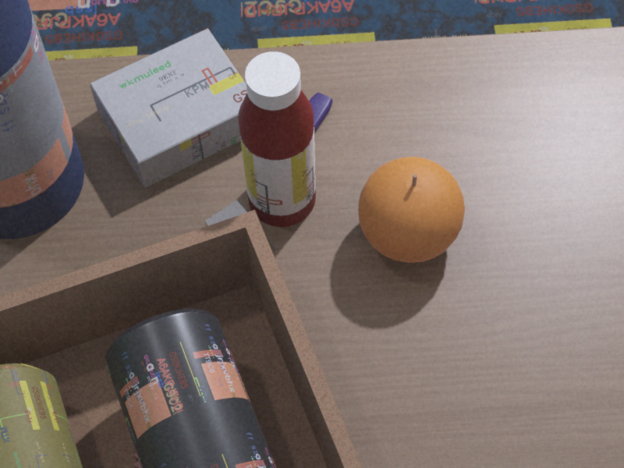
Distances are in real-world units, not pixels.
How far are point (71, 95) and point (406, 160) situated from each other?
24.2 cm

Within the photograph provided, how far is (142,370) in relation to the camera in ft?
2.103

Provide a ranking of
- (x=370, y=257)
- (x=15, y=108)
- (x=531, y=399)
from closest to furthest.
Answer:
(x=15, y=108), (x=531, y=399), (x=370, y=257)

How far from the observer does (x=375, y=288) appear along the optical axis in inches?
29.56

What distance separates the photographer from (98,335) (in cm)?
73.2

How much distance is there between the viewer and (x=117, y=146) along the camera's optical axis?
80.4 centimetres

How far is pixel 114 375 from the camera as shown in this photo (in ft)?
2.155

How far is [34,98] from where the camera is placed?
2.228 feet

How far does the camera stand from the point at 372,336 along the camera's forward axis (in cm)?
73.6

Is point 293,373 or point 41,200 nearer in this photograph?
point 293,373

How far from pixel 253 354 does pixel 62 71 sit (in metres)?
0.250

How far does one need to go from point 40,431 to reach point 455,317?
25.5cm

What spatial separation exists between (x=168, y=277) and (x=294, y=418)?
0.359ft

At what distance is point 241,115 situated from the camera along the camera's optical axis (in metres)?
0.695

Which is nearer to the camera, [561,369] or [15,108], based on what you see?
[15,108]

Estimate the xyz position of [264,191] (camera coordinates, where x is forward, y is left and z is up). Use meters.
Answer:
(0.738, 0.029, 0.026)

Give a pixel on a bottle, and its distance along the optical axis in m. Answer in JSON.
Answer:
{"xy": [278, 141], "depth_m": 0.688}

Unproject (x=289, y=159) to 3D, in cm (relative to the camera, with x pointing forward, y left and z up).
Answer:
(70.5, 1.3, 4.3)
